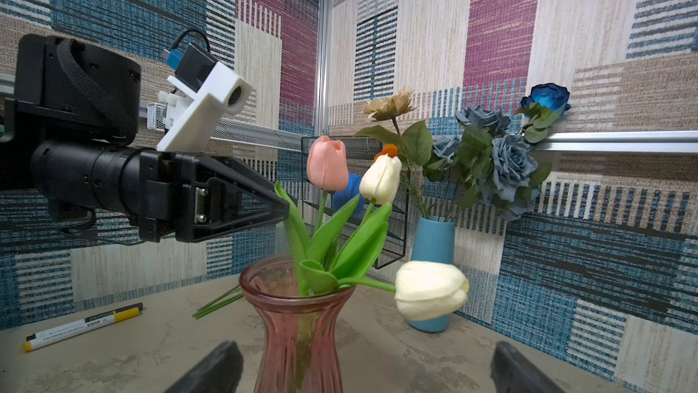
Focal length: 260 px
How far laterally do the gripper fingers have to travel to be aligned with the blue vase located at 434,234, in centimeters? Just the number. Use signs: + is right.
Answer:
+14.2
how far do the fingers have to go forward to get to the blue vase located at 434,234
Use centimeters. Just the number.
Answer:
37.4
